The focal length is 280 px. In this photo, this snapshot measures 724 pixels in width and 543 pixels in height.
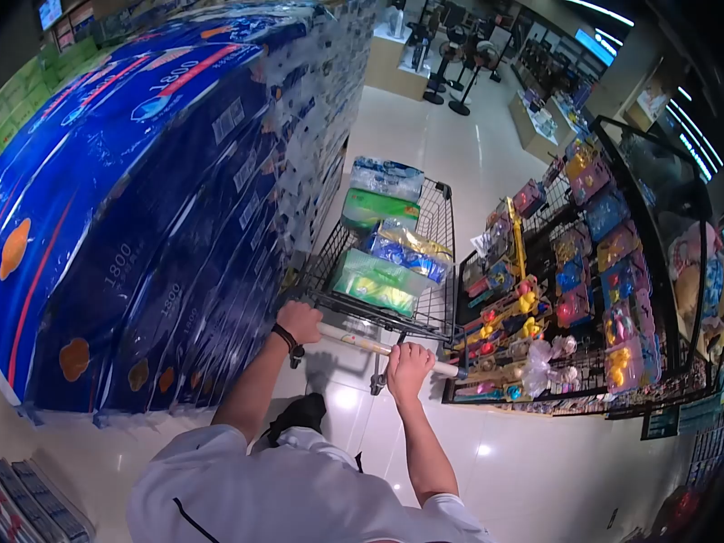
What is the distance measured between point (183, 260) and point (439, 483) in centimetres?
56.2

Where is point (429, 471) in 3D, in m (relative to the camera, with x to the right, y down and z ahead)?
(0.140, 0.386, 0.430)

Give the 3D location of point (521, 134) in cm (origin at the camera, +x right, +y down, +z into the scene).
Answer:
(197.5, -168.2, 270.7)

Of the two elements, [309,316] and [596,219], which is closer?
[309,316]

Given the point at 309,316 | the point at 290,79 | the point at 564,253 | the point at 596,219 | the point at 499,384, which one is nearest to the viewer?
the point at 290,79

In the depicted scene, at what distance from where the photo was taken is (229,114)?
0.279 meters

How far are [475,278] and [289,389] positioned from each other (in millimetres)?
1156

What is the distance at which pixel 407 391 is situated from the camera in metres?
0.576

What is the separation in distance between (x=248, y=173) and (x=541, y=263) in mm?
1446

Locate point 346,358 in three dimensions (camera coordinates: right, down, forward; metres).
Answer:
(-0.082, 0.486, 1.500)

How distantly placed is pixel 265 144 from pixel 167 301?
0.953ft

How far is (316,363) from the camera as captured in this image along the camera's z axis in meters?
1.459

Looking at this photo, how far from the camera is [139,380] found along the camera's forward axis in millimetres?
223

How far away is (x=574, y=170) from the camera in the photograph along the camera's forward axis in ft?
2.648

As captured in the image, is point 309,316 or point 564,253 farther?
point 564,253

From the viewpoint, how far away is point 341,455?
56.2cm

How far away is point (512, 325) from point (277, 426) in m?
1.005

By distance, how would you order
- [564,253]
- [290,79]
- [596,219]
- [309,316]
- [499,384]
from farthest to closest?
[499,384], [564,253], [596,219], [309,316], [290,79]

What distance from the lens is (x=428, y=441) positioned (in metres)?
0.491

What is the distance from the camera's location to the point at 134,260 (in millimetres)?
202

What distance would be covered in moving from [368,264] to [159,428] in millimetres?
580

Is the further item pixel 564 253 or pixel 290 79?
pixel 564 253

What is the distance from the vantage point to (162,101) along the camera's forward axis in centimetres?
19.9
